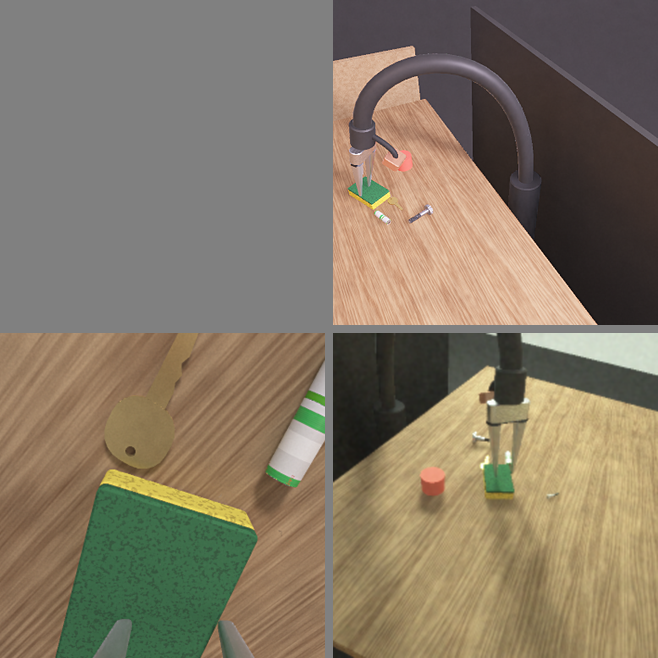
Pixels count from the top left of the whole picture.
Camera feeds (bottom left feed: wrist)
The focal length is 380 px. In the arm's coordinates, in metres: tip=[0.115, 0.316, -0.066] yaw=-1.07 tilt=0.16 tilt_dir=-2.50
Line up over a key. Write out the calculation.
Key: pixel (149, 412)
Where the gripper would land: (174, 616)
Offset right in the image ≈ -0.009 m
Offset up in the image ≈ 0.079 m
Image right, in the arm's axes = (cos(yaw), sin(yaw)) = (cos(-1.07), sin(-1.07)) = (0.480, -0.877)
Image up, in the arm's axes = (-sin(yaw), cos(yaw)) = (0.877, 0.480)
Move = offset right × image right + offset up × image up = -0.009 × (0.480, -0.877) + 0.079 × (0.877, 0.480) = (0.065, 0.046) m
New position = tip + move = (0.115, 0.316) + (0.065, 0.046) = (0.180, 0.362) m
Distance to move = √(0.065² + 0.046²) = 0.080 m
Already lined up (within 0.02 m)? 0.080 ≥ 0.02, so no
